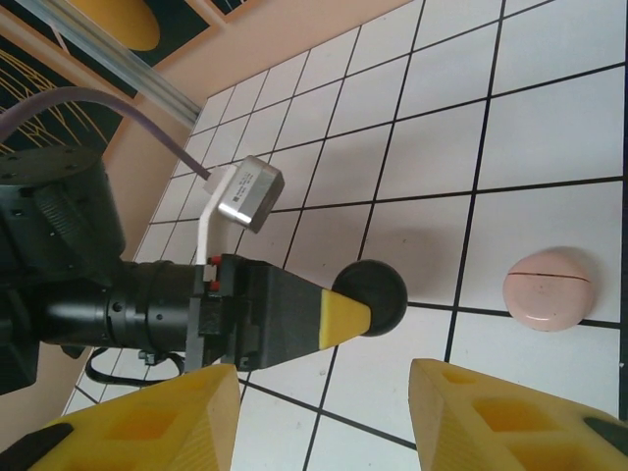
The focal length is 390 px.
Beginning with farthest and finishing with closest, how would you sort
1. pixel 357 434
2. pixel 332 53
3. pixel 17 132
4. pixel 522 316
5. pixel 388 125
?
1. pixel 17 132
2. pixel 332 53
3. pixel 388 125
4. pixel 357 434
5. pixel 522 316

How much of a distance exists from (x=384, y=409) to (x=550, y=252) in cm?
16.4

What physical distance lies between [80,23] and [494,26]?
0.702 metres

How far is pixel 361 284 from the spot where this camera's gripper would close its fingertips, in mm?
156

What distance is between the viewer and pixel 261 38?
2.073ft

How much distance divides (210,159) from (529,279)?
565 millimetres

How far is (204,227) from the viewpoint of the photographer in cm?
23.2

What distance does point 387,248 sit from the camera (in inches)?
13.91

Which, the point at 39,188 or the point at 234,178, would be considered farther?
the point at 234,178

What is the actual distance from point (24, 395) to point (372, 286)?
696 millimetres

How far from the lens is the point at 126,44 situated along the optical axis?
739 mm

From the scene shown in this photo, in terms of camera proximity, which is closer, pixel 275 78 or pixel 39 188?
pixel 39 188

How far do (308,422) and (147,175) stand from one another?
653 millimetres

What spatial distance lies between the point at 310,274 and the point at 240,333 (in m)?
0.195

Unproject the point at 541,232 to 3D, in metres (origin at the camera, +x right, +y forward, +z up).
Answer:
(0.161, 0.273, 0.005)

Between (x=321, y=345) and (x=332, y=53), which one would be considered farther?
(x=332, y=53)

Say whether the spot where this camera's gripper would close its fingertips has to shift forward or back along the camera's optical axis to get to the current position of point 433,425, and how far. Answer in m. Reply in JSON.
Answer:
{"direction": "back", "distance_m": 0.018}

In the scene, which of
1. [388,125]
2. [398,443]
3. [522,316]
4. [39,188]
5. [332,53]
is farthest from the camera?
[332,53]

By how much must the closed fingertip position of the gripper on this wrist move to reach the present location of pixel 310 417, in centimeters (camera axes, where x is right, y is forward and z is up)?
(-0.5, 23.4, -11.6)

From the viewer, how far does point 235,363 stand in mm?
209

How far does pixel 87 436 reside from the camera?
0.199 ft

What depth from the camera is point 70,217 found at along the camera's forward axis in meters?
0.191

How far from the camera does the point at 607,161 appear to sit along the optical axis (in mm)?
265

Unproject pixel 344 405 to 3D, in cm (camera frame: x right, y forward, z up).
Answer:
(2.5, 31.2, -13.4)

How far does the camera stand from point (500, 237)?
290 mm

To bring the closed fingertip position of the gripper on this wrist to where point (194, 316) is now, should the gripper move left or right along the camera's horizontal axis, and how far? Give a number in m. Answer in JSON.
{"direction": "left", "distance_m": 0.063}

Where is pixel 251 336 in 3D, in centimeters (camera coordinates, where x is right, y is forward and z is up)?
(-3.4, 21.5, -5.4)
